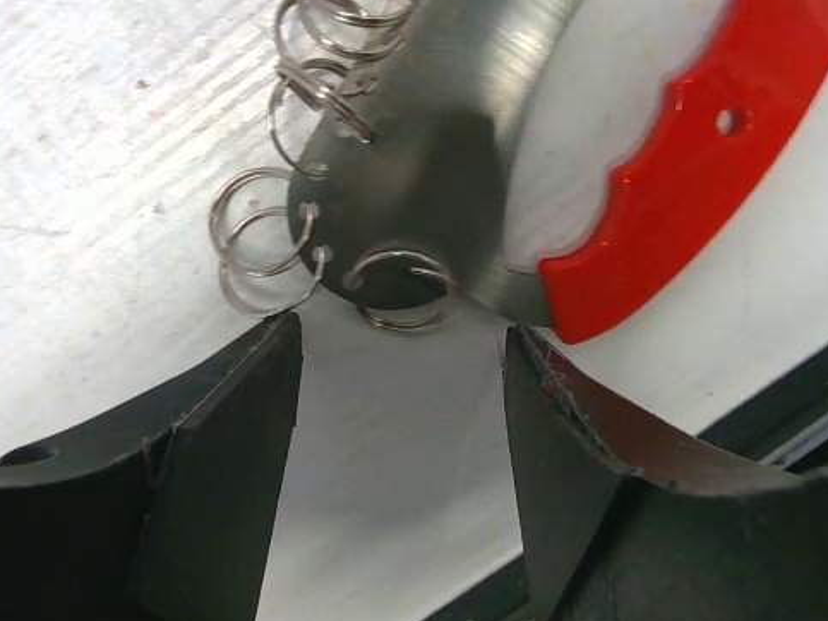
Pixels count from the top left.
lateral correction for the red grip (millimeters)	right 72
